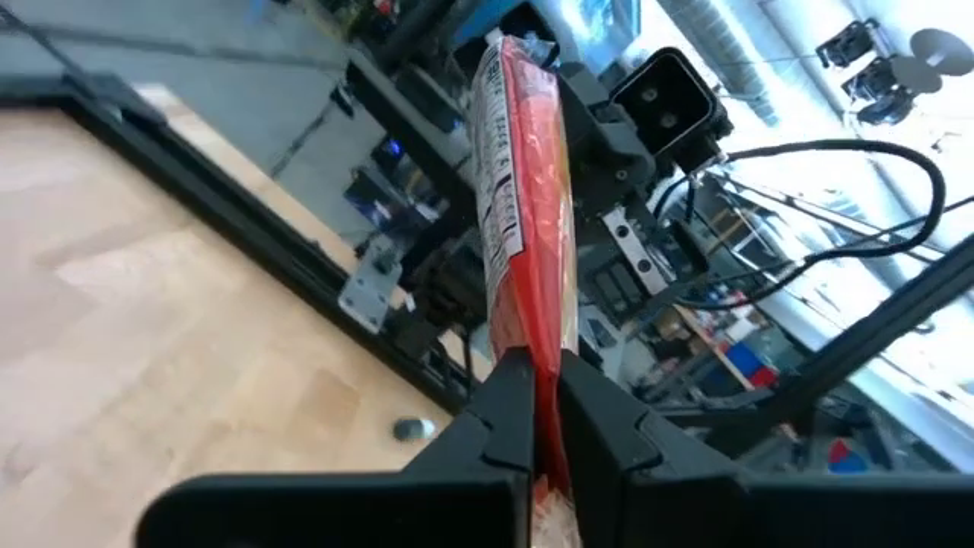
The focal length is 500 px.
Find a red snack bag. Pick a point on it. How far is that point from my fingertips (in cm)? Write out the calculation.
Where the fingertips would meet: at (537, 365), depth ≈ 11.0 cm
Red snack bag: at (519, 128), depth ≈ 13.1 cm
Forward = object depth - fingertip depth = 13.1 - 11.0 = 2.1 cm
Right of the fingertips ≈ -0.3 cm
Down from the fingertips ≈ -5.9 cm
Straight-line distance = sqrt(forward^2 + right^2 + down^2) = sqrt(2.1^2 + (-0.3)^2 + (-5.9)^2) = 6.3 cm
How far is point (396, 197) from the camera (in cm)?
302.3
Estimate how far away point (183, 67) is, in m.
2.602
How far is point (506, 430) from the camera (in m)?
0.069
